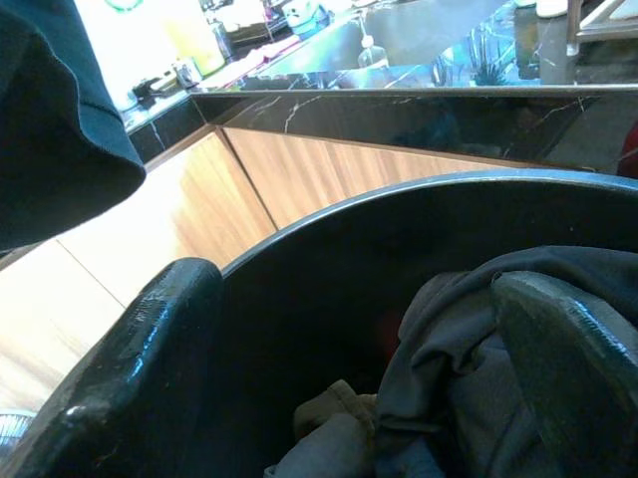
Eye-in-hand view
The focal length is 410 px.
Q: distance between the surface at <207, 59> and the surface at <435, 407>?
Approx. 127.1 centimeters
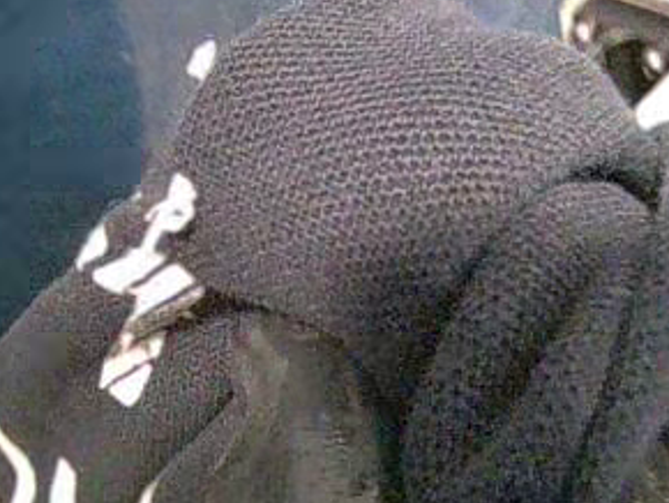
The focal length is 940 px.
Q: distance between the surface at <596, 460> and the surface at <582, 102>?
Approx. 3.1 centimeters
